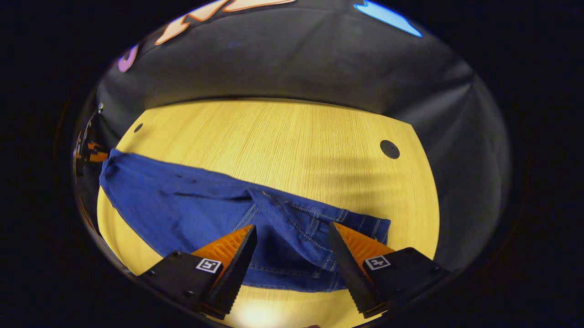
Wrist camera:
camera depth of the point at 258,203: 7.6 inches
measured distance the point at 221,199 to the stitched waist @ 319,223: 6.0 inches
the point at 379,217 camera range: 8.0 inches
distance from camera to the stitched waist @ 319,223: 7.5 inches
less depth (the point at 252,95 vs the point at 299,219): the point at 299,219
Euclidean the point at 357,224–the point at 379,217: 1.9 inches
